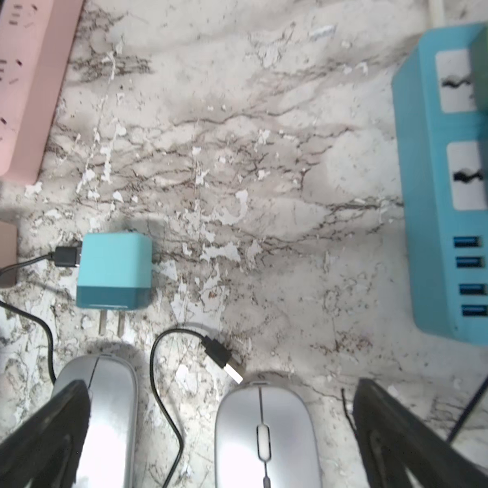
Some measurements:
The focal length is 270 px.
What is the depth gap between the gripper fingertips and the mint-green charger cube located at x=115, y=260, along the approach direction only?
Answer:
8 cm
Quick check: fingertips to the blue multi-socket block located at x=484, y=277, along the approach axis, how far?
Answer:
5 cm
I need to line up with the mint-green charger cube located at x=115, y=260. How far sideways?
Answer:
left 6 cm
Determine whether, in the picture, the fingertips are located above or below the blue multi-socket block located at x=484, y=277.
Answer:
below
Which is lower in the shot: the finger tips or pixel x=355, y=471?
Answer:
pixel x=355, y=471
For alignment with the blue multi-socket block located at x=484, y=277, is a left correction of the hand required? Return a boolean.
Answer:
false
